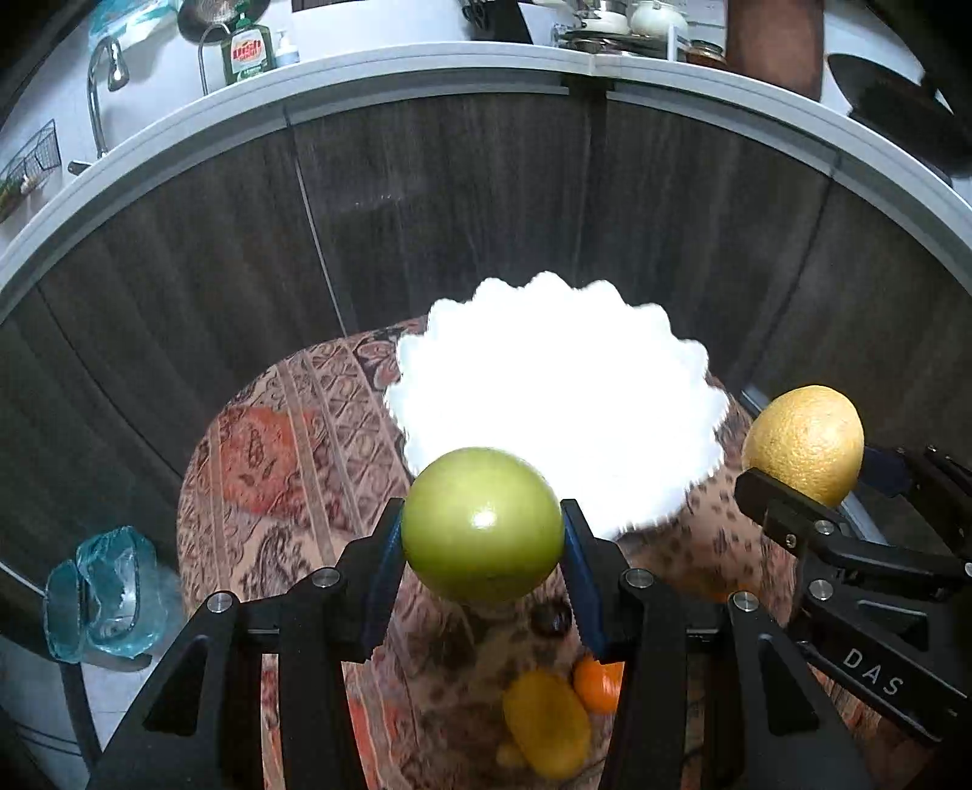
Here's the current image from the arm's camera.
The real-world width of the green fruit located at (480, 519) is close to 4.4 cm.
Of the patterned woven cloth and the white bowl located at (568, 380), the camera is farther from the white bowl.
